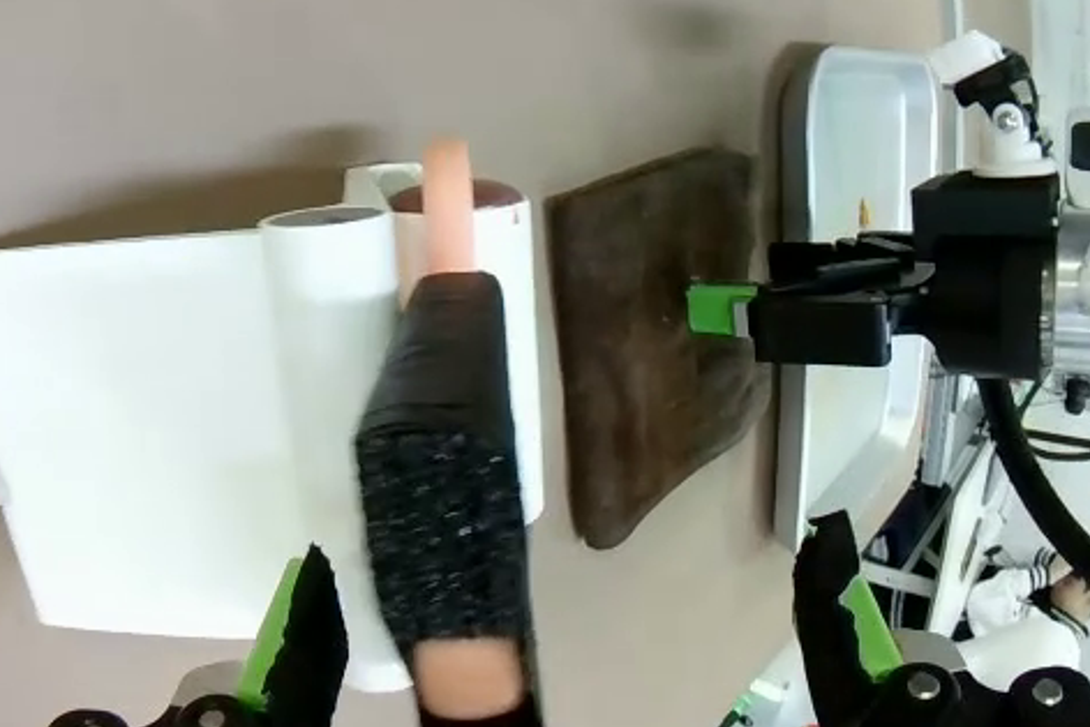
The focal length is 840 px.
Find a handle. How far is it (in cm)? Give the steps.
Location: (453, 511)
Edge pixels: (361, 500), (517, 484)
Size in pixels = √((517 − 361)² + (500 − 484)²) = 157 px
Physical size ≈ 2.0 cm
Depth = focal length × physical size / size in pixels = 840 × 2.0 / 157 = 10.7 cm
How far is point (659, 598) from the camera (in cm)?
44.5
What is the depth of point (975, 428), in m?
1.93
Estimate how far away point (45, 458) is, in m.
0.18
